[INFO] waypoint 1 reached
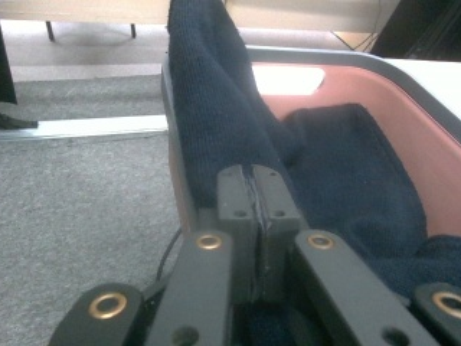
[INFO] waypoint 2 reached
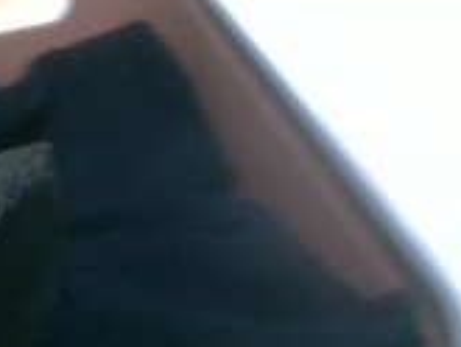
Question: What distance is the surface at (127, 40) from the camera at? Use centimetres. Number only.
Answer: 31.1

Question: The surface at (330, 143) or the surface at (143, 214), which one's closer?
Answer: surface at (330, 143)

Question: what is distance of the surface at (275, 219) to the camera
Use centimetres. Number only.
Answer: 22.6

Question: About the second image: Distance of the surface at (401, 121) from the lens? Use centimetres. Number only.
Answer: 34.5

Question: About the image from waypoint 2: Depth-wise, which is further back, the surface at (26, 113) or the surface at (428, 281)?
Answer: surface at (26, 113)

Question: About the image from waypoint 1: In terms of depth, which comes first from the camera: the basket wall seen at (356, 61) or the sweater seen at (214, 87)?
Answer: sweater

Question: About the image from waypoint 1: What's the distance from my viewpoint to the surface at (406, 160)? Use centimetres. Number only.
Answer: 24.7

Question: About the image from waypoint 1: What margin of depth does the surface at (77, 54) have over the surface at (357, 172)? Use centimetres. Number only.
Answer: 125.9

